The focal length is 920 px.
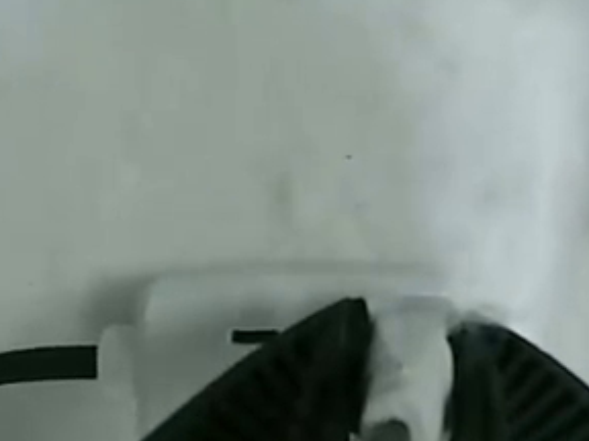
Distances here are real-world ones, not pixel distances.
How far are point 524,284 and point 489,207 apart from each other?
0.047 ft

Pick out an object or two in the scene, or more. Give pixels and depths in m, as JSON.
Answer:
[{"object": "white outlet socket", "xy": [223, 321], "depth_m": 0.157}, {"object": "small white two-prong plug", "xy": [408, 380], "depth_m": 0.122}]

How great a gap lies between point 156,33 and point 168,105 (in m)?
0.01

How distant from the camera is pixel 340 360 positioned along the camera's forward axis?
12.5 centimetres

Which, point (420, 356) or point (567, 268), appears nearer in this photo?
point (420, 356)

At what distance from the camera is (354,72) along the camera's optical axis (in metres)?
0.15

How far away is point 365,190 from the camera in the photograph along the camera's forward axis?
15.5 cm

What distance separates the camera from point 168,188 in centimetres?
15.9

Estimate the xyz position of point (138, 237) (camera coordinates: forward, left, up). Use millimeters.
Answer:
(160, 25, -3)

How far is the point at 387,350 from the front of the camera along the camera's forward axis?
0.417 feet

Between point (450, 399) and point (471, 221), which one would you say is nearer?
point (450, 399)

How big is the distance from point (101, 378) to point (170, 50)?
56 mm

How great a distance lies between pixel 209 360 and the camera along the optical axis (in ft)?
0.52

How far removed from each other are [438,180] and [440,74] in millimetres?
18

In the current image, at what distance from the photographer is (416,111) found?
0.15 metres

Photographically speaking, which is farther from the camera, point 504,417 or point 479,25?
point 479,25

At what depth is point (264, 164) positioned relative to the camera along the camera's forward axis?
0.514 feet

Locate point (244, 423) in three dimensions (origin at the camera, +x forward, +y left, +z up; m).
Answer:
(0.112, 0.006, -0.024)
